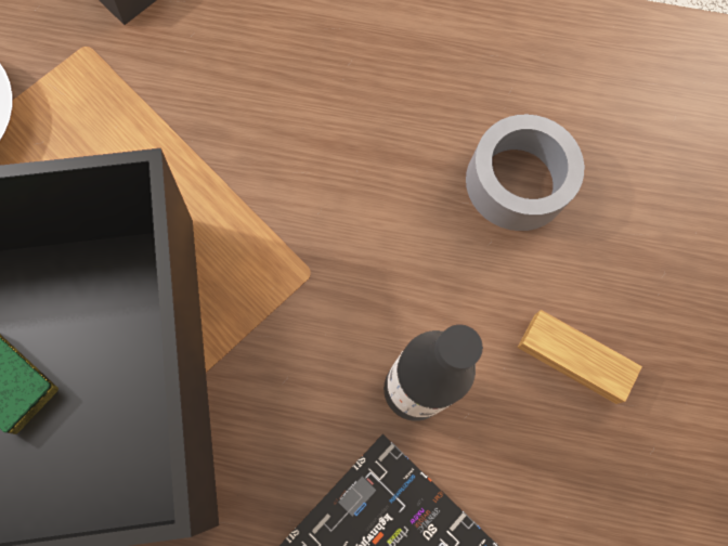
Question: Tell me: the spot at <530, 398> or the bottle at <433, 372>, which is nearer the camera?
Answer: The bottle at <433, 372>

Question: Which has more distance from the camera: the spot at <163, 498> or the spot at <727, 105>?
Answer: The spot at <727, 105>

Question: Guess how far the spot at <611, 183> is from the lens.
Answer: 81 cm

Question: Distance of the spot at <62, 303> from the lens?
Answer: 72 cm

